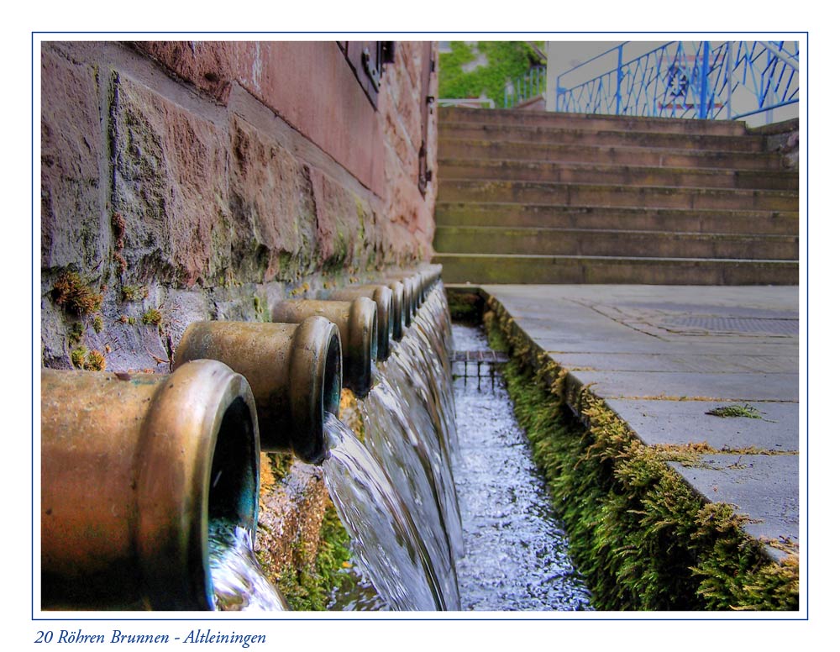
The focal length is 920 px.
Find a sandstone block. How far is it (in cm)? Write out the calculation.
Location: (71, 165)
Endpoints: (65, 59), (75, 265)
Span in pixels = √((75 − 65)² + (265 − 59)²) = 206 px
True span ≈ 30.0 cm
Depth = focal length × true span / span in pixels = 920 × 30.0 / 206 = 134.0 cm
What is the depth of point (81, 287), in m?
1.392
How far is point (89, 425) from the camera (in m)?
1.067
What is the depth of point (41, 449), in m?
1.069
